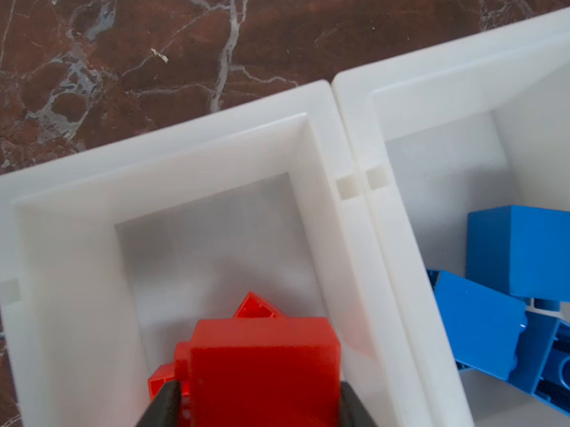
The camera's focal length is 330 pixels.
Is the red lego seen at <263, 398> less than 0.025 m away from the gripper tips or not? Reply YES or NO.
YES
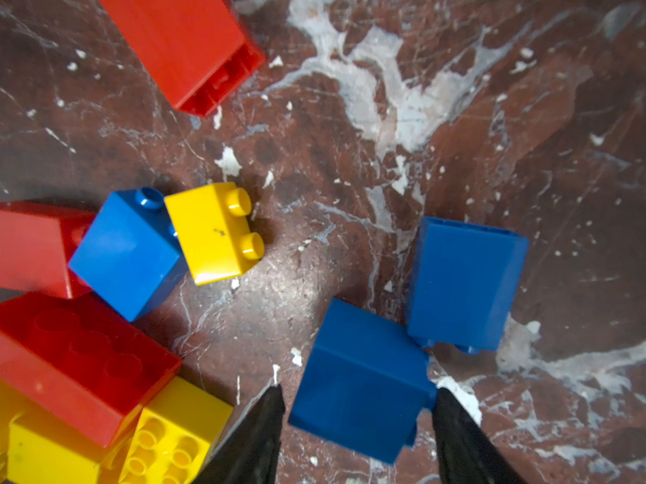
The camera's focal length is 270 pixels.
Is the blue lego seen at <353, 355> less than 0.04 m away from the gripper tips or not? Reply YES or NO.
YES
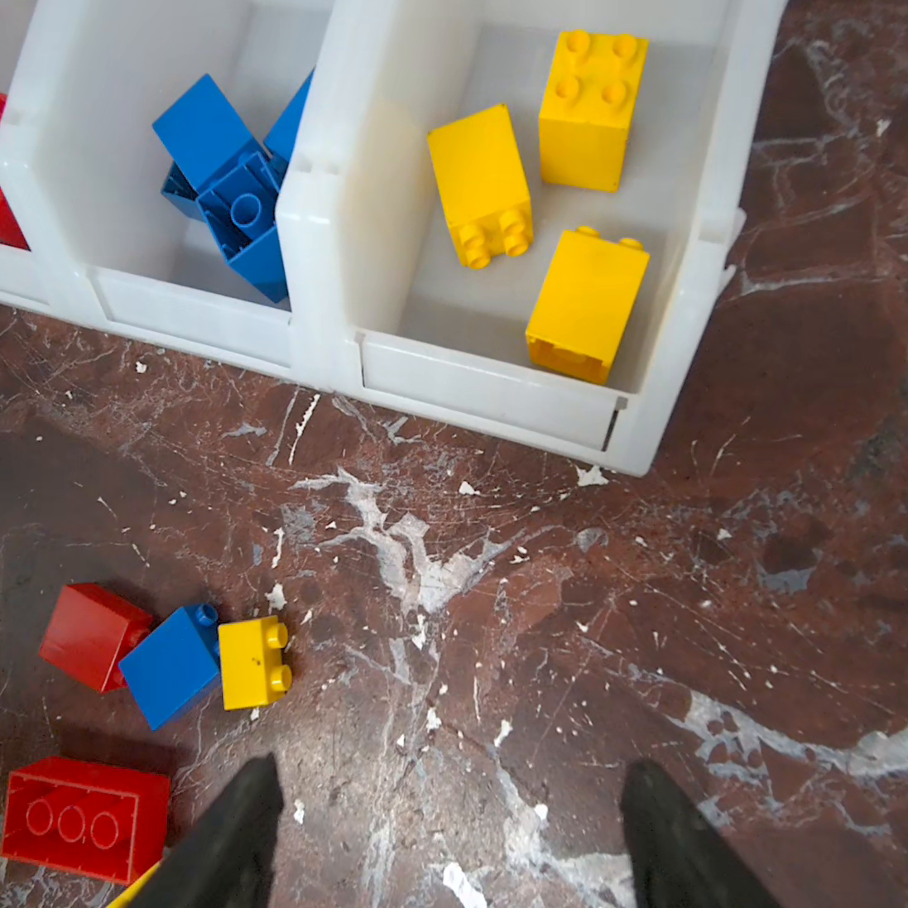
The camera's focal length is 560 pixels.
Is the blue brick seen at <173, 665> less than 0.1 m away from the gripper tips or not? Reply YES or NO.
NO
